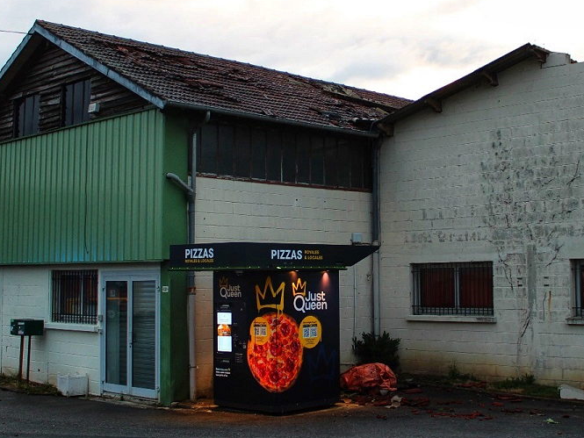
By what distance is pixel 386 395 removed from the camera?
14801mm

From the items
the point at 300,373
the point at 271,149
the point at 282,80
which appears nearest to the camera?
the point at 300,373

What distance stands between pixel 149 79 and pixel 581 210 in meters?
7.80

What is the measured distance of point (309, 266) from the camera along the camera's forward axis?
1339cm

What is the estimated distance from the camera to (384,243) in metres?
17.8

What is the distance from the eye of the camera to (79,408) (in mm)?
14689

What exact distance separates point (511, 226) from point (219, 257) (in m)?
5.59

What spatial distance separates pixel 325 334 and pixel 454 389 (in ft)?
10.7

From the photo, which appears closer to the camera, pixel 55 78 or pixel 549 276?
pixel 549 276

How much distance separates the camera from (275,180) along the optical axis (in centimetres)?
1632

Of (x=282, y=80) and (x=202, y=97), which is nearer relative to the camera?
(x=202, y=97)

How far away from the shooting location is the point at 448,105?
1681 cm

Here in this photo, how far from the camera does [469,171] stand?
16346 mm

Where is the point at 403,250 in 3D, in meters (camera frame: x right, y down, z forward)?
(2.23, 0.63, 17.38)

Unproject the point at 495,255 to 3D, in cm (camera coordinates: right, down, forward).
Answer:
(374, 68, 1585)

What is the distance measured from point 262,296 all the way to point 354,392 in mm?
2936

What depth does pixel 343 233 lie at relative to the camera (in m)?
17.5

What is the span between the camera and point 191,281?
48.7 feet

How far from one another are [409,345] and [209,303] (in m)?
4.38

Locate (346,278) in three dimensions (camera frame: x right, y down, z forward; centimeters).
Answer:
(108, 117, 1722)

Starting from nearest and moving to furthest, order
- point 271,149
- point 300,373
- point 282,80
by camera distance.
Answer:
1. point 300,373
2. point 271,149
3. point 282,80

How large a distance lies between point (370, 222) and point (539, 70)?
477 cm
